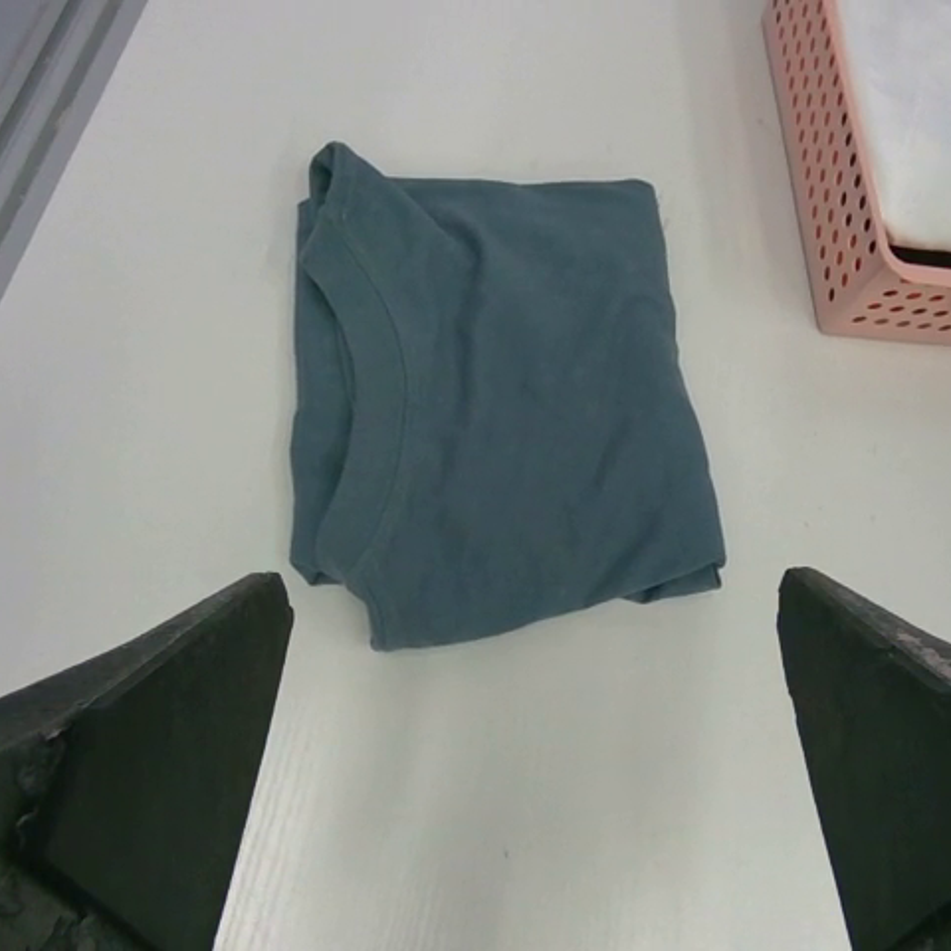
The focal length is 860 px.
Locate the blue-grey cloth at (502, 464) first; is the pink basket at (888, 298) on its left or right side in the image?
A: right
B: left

A

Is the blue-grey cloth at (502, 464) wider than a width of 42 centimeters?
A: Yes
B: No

B

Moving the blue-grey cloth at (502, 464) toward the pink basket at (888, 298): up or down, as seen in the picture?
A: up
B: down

A

